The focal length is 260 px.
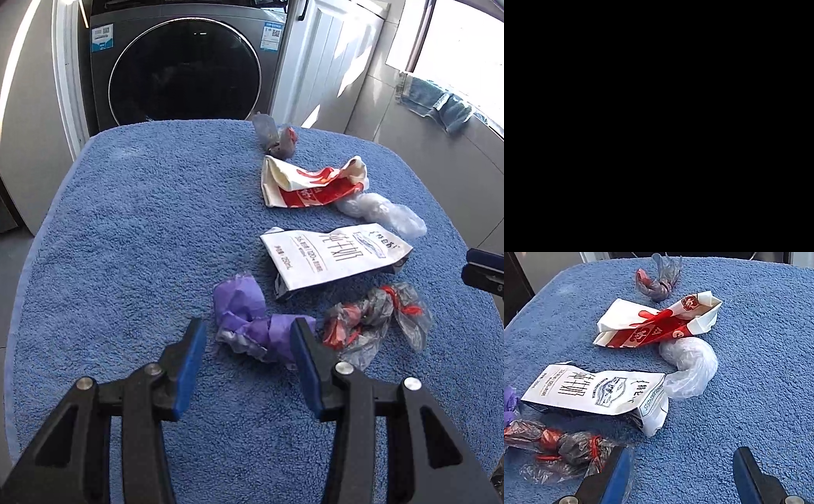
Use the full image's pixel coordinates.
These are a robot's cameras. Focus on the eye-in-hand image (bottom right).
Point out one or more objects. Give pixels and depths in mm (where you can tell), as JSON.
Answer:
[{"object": "small knotted bag", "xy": [660, 279], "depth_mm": 322}, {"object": "red-and-white paper bag", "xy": [656, 323], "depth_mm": 253}, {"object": "scrunched clear plastic bag", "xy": [690, 363]}]

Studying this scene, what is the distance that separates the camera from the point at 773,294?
0.28 metres

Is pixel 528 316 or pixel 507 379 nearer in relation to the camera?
pixel 507 379

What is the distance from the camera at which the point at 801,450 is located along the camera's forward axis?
0.550 ft

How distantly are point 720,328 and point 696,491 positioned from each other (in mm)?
171

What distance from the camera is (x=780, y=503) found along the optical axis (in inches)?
2.80

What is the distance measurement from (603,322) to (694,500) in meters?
0.20

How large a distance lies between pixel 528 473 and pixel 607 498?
161 millimetres

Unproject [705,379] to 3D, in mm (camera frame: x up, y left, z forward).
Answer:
(-1, -33, 184)

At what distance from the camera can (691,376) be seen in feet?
0.57

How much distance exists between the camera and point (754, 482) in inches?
3.35

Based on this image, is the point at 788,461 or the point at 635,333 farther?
the point at 635,333

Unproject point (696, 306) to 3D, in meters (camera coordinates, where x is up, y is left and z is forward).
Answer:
(0.068, -0.035, 0.241)

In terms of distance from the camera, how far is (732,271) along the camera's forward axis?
1.123 feet

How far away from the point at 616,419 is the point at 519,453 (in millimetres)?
110

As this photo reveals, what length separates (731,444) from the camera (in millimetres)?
186

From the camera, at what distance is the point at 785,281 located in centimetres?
30.3

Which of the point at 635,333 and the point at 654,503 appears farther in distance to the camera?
the point at 635,333
